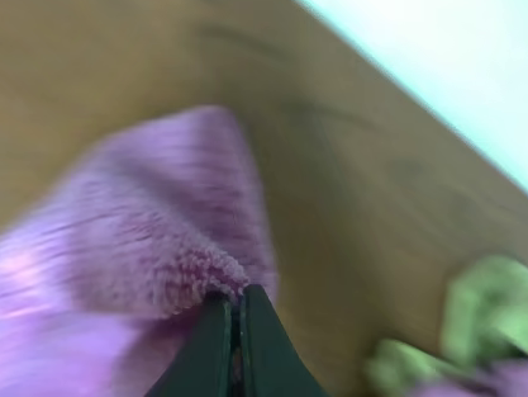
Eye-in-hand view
(1) To get the tool pointing straight at the lime-green cloth at (509, 316), which way do I go and by how much?
Solution: right by 25.8cm / down by 21.1cm
(2) How far does the arm still need to advance before the fingertips are even with the lime-green cloth at (509, 316)?
Solution: about 21.5cm
